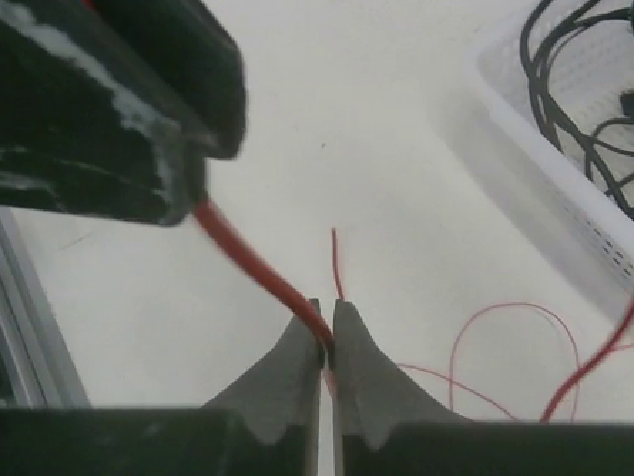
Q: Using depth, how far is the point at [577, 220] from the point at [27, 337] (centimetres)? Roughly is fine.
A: 44
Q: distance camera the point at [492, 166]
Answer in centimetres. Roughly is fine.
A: 47
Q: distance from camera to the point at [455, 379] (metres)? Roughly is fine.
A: 0.38
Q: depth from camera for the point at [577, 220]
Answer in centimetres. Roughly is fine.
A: 40
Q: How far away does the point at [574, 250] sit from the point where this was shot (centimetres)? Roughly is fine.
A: 42
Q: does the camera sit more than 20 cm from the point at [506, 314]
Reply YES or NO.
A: YES.
